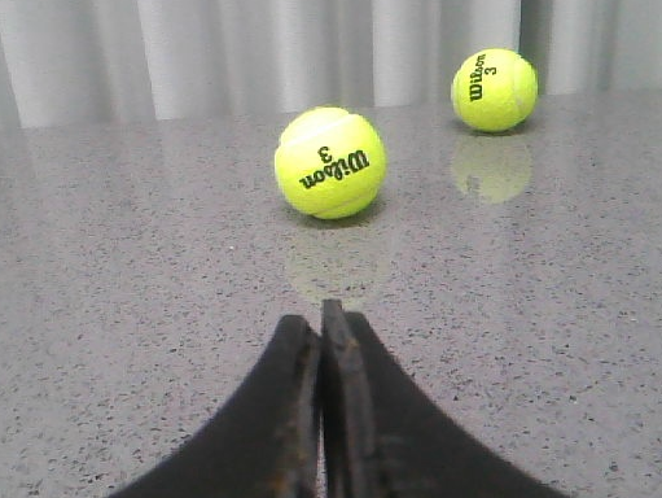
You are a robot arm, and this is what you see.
Estimate, in the real 3D scene, the distance from the point at (535, 56) to the point at (128, 230). (in cm)
Answer: 45.6
Find the depth of the point at (184, 202). (in cm)
Answer: 44.8
What is the distance between the camera and the point at (467, 132) in cm?
Answer: 54.5
Which is nearer to the camera, would you say: the point at (556, 258) or the point at (535, 56)?
Answer: point at (556, 258)
Checking: how far is the point at (128, 230) from my camera right now in cm?
Answer: 41.3
